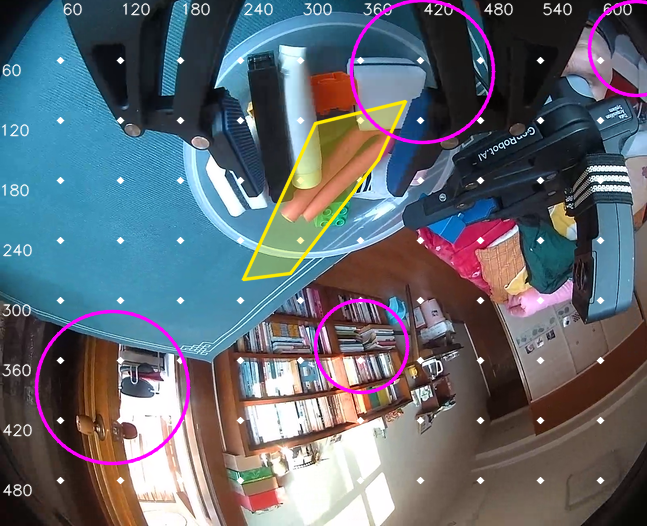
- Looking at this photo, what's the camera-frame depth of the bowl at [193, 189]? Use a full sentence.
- The bowl at [193, 189] sits 159 mm from the camera.
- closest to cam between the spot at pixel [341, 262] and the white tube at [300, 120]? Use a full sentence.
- Between the spot at pixel [341, 262] and the white tube at [300, 120], the one more in the foreground is the white tube at [300, 120].
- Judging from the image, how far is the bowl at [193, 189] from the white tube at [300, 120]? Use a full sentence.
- The direct distance between the bowl at [193, 189] and the white tube at [300, 120] works out to 94 mm.
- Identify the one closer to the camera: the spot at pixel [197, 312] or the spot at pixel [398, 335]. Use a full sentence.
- In the comparison between the spot at pixel [197, 312] and the spot at pixel [398, 335], the closer to the camera is the spot at pixel [197, 312].
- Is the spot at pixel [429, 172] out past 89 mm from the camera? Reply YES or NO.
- YES.
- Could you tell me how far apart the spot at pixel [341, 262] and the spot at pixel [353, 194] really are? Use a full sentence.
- Between the spot at pixel [341, 262] and the spot at pixel [353, 194], the distance is 1466 mm.
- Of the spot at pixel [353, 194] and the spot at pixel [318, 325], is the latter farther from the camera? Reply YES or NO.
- YES.
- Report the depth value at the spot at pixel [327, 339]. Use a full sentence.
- The spot at pixel [327, 339] appears at a camera distance of 1656 mm.
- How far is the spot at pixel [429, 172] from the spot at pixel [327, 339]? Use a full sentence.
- A straight line from the spot at pixel [429, 172] to the spot at pixel [327, 339] would be 1585 mm long.
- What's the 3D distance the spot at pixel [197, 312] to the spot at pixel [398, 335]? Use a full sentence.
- From the spot at pixel [197, 312] to the spot at pixel [398, 335] it is 2248 mm.
